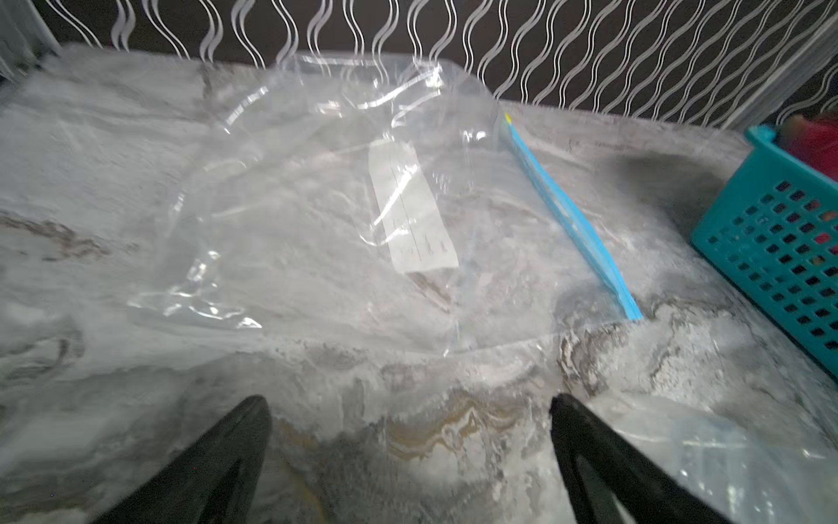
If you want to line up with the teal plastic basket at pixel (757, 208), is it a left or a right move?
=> Right.
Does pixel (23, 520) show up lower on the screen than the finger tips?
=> Yes.
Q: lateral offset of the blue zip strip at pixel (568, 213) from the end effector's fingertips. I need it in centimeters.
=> Right by 14.9 cm.
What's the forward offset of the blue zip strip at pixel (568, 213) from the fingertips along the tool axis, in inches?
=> 7.9 in.
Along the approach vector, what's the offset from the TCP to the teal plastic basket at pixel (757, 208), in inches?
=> 7.1 in.
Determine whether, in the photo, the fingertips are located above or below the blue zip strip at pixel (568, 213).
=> Below.
